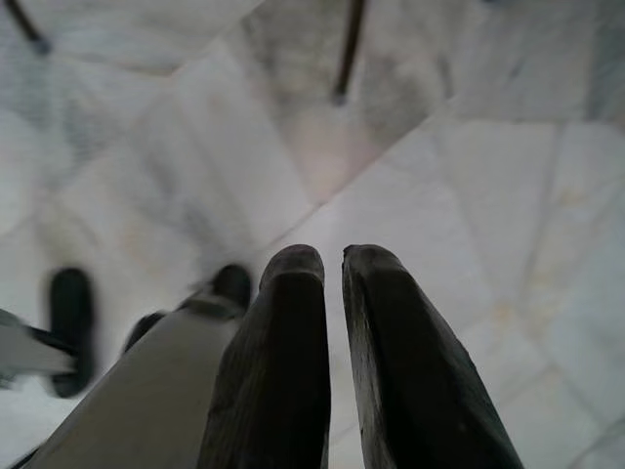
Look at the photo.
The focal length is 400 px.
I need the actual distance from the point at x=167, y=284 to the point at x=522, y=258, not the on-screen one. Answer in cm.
The actual distance between the point at x=167, y=284 and the point at x=522, y=258 is close to 60.0 centimetres.
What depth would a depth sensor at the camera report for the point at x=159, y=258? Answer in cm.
The distance from the camera to the point at x=159, y=258 is 63.9 centimetres.
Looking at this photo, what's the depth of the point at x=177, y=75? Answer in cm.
Looking through the camera, the point at x=177, y=75 is about 62.5 centimetres away.
